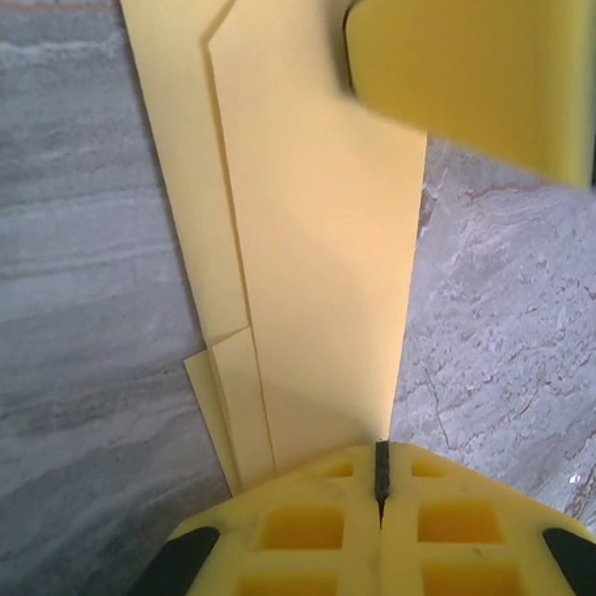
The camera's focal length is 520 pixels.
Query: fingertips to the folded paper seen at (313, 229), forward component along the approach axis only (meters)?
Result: 0.009 m.
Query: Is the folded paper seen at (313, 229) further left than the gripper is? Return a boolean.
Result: True
